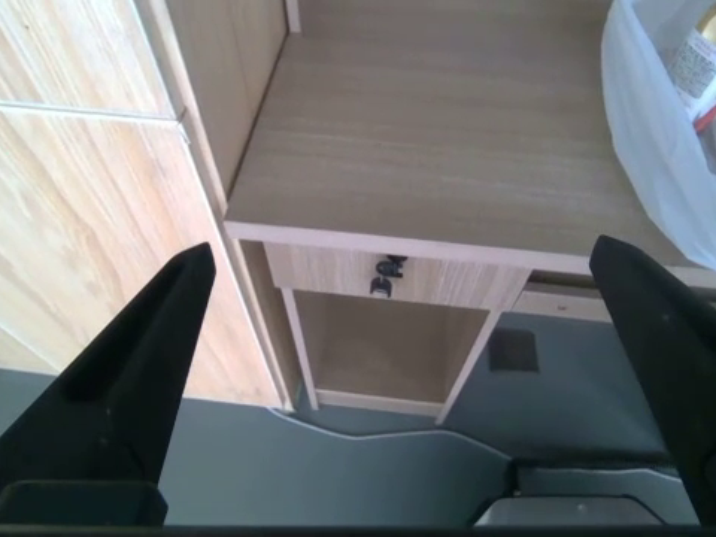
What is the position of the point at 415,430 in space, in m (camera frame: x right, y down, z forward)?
(0.126, 0.357, 1.079)

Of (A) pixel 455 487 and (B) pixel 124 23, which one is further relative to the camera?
(A) pixel 455 487

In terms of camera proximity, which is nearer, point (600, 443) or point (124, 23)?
point (124, 23)

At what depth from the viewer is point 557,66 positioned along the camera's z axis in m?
0.636

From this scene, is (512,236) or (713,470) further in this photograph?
(512,236)

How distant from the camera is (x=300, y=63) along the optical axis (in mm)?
623

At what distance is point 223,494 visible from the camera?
39.33 inches

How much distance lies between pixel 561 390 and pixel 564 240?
0.774 m

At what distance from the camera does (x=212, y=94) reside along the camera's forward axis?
435mm

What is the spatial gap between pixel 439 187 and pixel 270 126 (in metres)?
0.202

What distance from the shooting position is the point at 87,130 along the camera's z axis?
416 mm

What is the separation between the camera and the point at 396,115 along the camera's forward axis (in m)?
0.572

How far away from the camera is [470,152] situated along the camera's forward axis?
54.2 centimetres

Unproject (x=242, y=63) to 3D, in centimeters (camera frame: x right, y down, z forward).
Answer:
(-11.8, -20.9, 50.7)

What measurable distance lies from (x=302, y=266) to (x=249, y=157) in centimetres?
13.1

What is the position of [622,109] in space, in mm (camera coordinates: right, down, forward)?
(270, -161, 505)

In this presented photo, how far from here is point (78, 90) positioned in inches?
15.00

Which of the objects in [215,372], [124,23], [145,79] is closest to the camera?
[124,23]

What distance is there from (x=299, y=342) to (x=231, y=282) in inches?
8.57

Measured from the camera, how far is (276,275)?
1.925 feet

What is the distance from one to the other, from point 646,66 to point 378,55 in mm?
310

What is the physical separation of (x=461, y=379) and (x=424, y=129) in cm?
45.6

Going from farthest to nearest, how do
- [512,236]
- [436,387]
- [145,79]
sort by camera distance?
[436,387] → [512,236] → [145,79]
